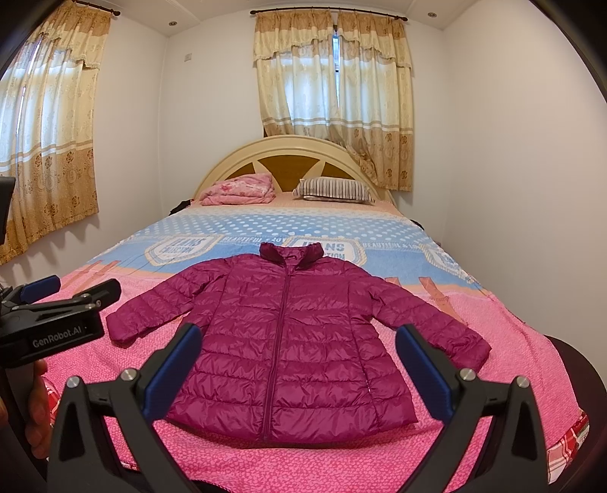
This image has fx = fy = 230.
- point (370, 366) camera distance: 0.35 meters
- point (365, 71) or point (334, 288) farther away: point (365, 71)
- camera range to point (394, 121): 1.64 meters
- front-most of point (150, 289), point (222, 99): point (150, 289)
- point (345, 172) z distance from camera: 1.91 meters
